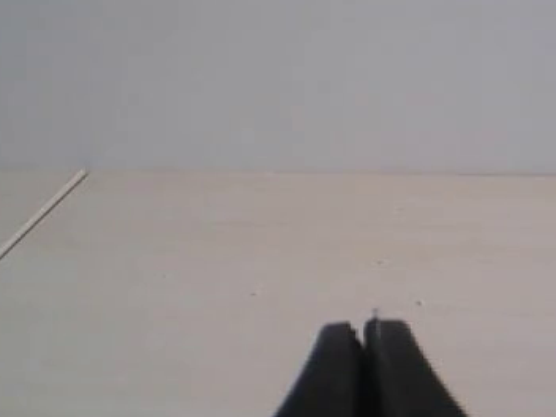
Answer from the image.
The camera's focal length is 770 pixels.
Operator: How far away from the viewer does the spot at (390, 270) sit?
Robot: 0.562 metres
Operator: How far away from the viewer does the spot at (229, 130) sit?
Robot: 0.724 metres
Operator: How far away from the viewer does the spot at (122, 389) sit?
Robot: 0.478 metres
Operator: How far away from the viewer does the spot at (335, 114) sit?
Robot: 0.689 metres
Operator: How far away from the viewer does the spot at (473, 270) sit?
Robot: 0.550 metres
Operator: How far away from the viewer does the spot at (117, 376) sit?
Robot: 0.490 metres
